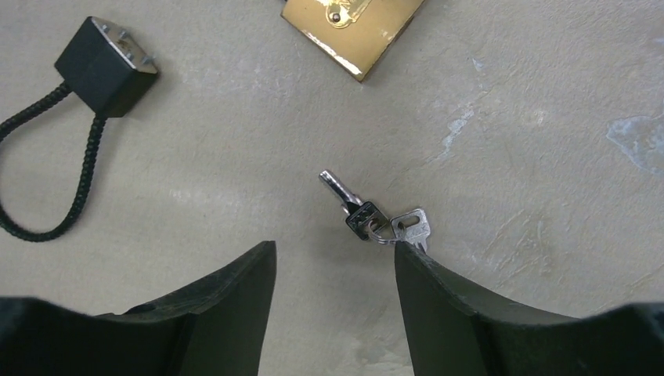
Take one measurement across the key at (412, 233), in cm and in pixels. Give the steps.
Actual size ~ 1.5 cm
Edges: (400, 238), (429, 227)
Size in pixels = sqrt((429 - 400)**2 + (238 - 227)**2) = 31 px
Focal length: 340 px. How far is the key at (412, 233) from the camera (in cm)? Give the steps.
Depth = focal length * actual size / size in pixels = 340 * 1.5 / 31 = 16.5 cm
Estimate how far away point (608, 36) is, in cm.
14.0
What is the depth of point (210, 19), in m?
0.158
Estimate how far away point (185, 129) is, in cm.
17.3
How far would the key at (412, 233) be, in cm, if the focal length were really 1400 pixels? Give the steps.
Depth = focal length * actual size / size in pixels = 1400 * 1.5 / 31 = 67.7 cm
